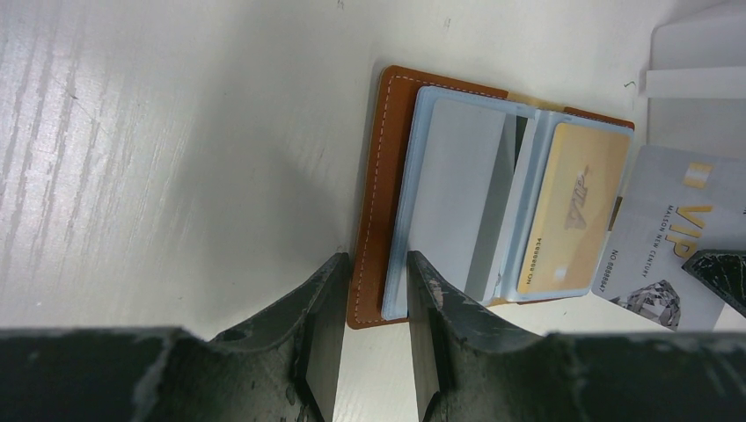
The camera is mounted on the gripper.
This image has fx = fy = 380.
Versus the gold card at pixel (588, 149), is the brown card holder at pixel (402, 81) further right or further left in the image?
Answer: Left
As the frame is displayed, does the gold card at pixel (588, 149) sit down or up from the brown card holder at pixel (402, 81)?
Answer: Down
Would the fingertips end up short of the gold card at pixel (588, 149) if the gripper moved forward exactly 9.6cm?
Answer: No
